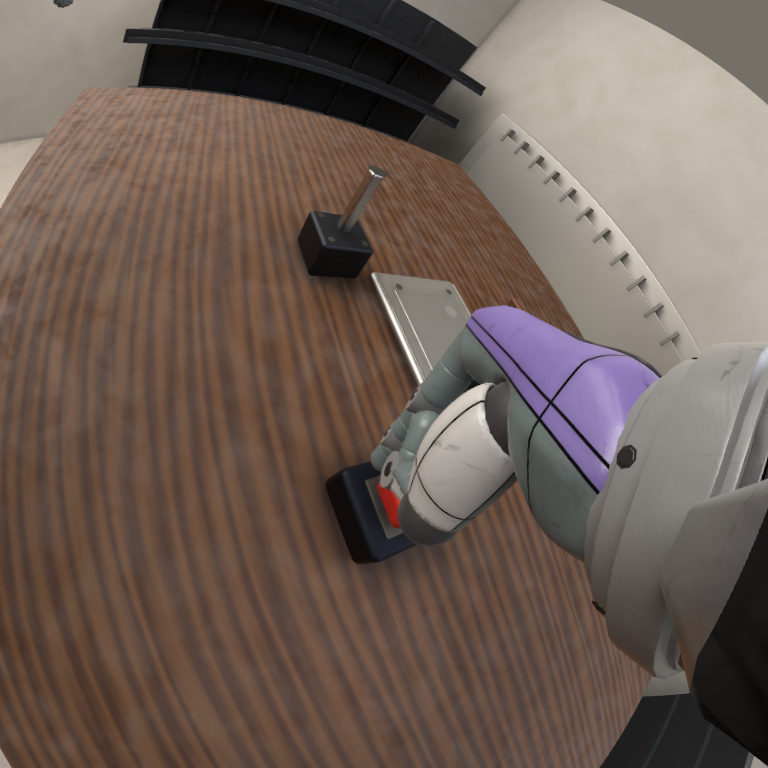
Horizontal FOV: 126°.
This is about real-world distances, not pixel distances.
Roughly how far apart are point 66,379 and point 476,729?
22.47 inches

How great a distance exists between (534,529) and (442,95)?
2.961m

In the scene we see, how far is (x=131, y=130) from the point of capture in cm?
41.8

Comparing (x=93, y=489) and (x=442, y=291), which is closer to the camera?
(x=93, y=489)

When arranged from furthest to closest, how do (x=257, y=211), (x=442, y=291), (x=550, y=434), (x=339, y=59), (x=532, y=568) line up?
1. (x=339, y=59)
2. (x=442, y=291)
3. (x=257, y=211)
4. (x=532, y=568)
5. (x=550, y=434)

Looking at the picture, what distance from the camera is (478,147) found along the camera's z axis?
1.404 meters

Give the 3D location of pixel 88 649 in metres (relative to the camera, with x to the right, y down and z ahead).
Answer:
(-0.232, 0.209, 0.146)

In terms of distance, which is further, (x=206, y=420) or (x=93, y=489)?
(x=206, y=420)

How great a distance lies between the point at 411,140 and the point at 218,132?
2474 millimetres

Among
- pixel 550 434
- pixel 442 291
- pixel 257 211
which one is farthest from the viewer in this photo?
pixel 442 291

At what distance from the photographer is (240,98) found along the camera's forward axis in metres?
0.659

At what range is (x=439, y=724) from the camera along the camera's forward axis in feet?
0.796

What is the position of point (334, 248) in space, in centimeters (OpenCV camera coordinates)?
(-6.3, -17.3, 42.2)

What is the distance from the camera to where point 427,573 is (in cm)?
33.4

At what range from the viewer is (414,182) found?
822 millimetres

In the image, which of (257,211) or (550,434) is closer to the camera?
(550,434)

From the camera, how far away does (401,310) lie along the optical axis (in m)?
0.494

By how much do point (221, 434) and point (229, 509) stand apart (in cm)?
7.1

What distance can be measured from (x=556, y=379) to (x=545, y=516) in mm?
29

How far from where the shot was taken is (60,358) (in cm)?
23.8

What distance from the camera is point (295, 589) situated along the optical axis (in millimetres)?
266

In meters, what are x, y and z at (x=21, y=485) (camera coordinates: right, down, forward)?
(-0.308, 0.086, 0.173)

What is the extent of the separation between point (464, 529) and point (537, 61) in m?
2.601
